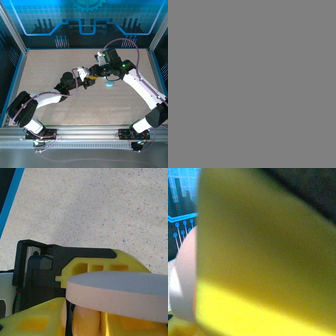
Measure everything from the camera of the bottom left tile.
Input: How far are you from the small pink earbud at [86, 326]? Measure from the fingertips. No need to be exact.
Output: 1 centimeter
